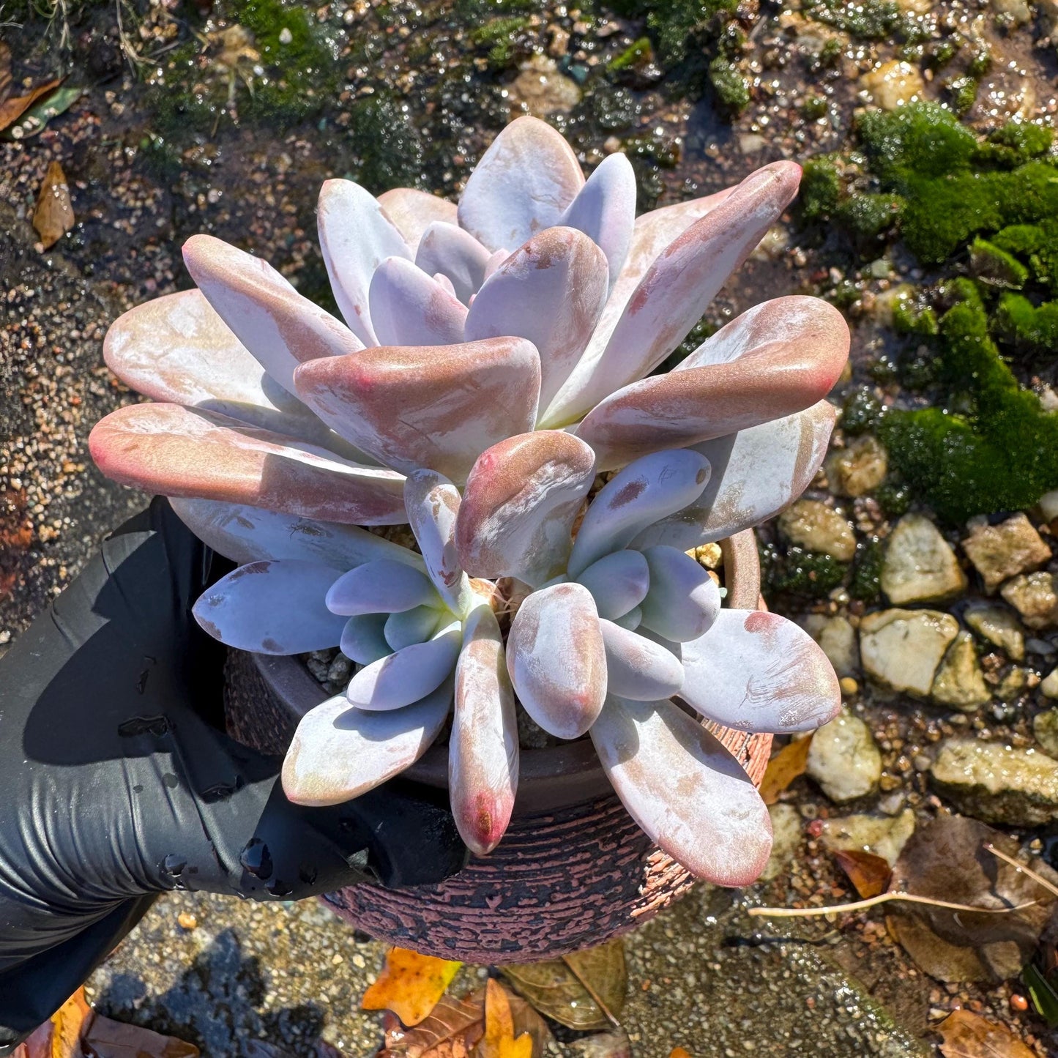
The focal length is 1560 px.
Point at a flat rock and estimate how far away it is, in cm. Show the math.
Location: (906, 648)
Endpoints: (863, 663), (958, 627)
Size in the image = sqrt((958 - 863)**2 + (663 - 627)**2) = 102 px
Physical size ~ 3.6 cm
Depth = focal length * physical size / size in the image = 1560 * 3.6 / 102 = 55.1 cm
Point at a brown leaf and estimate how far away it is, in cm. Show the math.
Location: (575, 986)
Endpoints: (514, 986), (627, 985)
Size in the image = sqrt((627 - 514)**2 + (986 - 985)**2) = 113 px
Physical size ~ 4.0 cm
Depth = focal length * physical size / size in the image = 1560 * 4.0 / 113 = 55.2 cm
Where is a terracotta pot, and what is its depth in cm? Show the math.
Location: (541, 848)
Endpoints: (232, 734), (756, 780)
Size in the image = sqrt((756 - 232)**2 + (780 - 734)**2) = 526 px
Physical size ~ 13.0 cm
Depth = focal length * physical size / size in the image = 1560 * 13.0 / 526 = 38.6 cm
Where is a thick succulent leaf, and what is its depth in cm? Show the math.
Location: (240, 465)
Endpoints: (91, 433), (402, 503)
Size in the image = sqrt((402 - 91)**2 + (503 - 433)**2) = 319 px
Physical size ~ 6.7 cm
Depth = focal length * physical size / size in the image = 1560 * 6.7 / 319 = 32.8 cm
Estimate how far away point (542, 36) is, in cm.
59.3
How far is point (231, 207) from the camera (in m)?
0.609
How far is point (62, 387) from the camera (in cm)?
61.8
